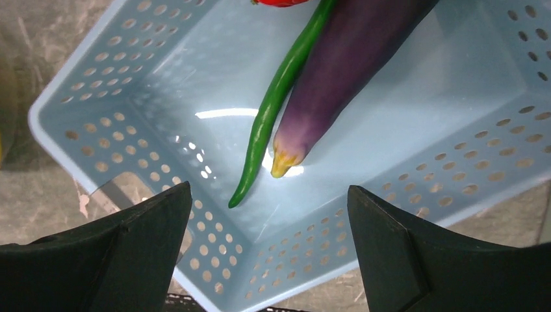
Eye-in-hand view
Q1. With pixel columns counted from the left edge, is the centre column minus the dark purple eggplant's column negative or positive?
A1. negative

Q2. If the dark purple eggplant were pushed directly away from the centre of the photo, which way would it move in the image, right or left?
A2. right

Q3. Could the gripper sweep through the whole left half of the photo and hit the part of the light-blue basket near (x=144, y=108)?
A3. yes

